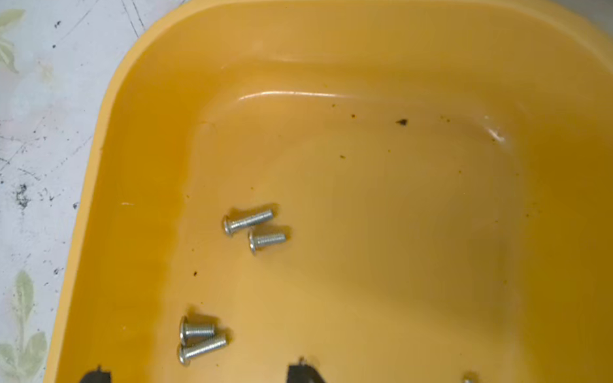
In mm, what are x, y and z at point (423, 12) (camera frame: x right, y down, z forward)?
(34, -51, 143)

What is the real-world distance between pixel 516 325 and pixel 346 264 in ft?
0.193

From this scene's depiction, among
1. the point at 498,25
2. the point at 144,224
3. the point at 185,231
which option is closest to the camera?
the point at 498,25

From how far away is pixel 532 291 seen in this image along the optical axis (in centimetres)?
18.3

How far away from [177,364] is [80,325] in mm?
63

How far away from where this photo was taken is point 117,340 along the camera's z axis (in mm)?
175

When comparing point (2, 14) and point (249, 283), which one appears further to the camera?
point (2, 14)

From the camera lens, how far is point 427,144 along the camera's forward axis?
0.196 metres

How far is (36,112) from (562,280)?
0.255 metres

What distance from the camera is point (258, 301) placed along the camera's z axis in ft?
0.654

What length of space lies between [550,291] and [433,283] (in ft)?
0.116

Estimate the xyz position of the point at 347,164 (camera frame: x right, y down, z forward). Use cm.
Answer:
(1.6, -1.2, 20.0)

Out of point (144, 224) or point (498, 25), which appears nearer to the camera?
point (498, 25)

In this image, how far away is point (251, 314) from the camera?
20.0 cm

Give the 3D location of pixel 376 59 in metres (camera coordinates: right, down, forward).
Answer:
(0.025, -0.047, 0.176)

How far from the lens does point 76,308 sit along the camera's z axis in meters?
0.147

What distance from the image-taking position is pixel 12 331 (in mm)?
220

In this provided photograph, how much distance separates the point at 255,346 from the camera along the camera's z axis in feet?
0.650

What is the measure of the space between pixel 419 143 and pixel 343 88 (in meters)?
0.037

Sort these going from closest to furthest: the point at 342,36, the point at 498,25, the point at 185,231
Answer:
the point at 498,25 → the point at 342,36 → the point at 185,231

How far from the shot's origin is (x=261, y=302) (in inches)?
7.85

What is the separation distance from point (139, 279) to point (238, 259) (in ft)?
0.148
